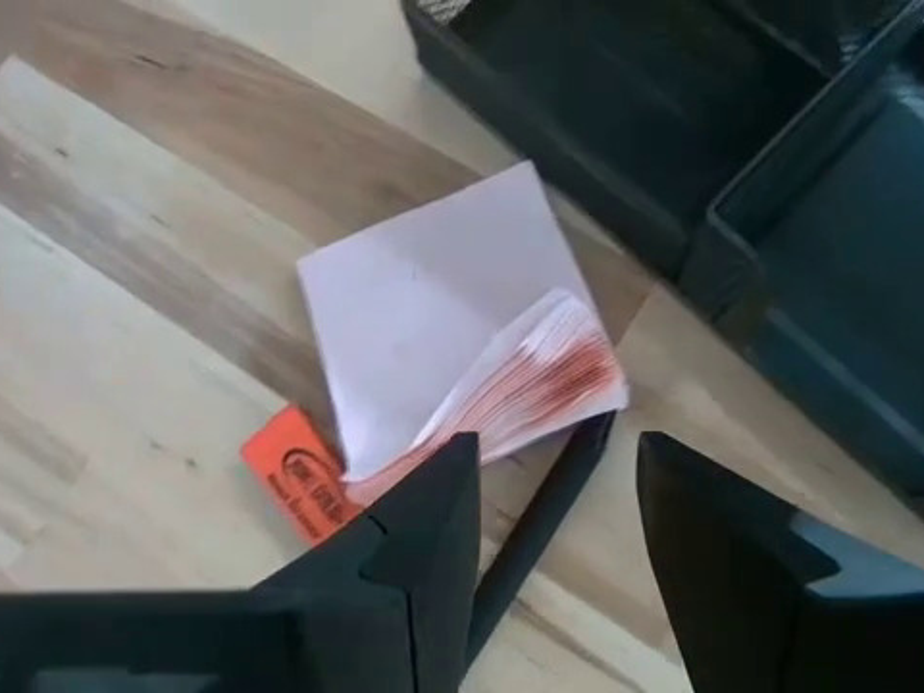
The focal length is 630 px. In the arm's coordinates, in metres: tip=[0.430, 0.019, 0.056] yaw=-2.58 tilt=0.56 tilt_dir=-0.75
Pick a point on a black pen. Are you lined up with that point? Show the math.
Black pen: at (526, 530)
Going straight down, the gripper lands at: (582, 455)
Offset right in the image ≈ -0.014 m
Offset up in the image ≈ -0.019 m
Image right, in the arm's axes = (cos(yaw), sin(yaw)) = (cos(-2.58), sin(-2.58)) = (-0.846, -0.533)
Image up, in the arm's axes = (-sin(yaw), cos(yaw)) = (0.533, -0.846)
Move = offset right × image right + offset up × image up = -0.014 × (-0.846, -0.533) + (-0.019) × (0.533, -0.846) = (0.002, 0.024) m
Target = tip + move = (0.430, 0.019) + (0.002, 0.024) = (0.432, 0.043) m
Length of the move = √(0.002² + 0.024²) = 0.024 m
Lined up (within 0.02 m)? 0.024 ≥ 0.02, so no
